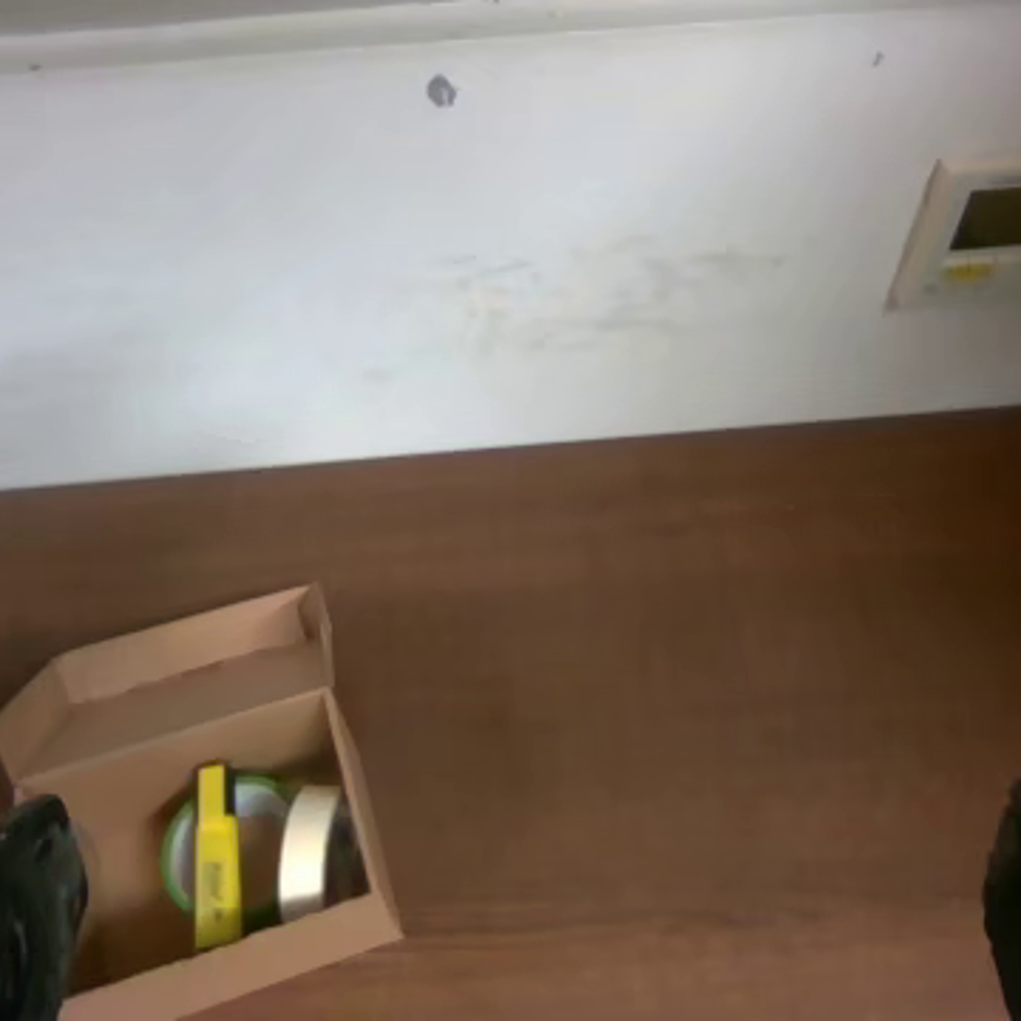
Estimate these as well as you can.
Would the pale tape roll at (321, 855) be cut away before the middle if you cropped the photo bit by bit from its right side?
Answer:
no
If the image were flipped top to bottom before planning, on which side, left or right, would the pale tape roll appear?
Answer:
left
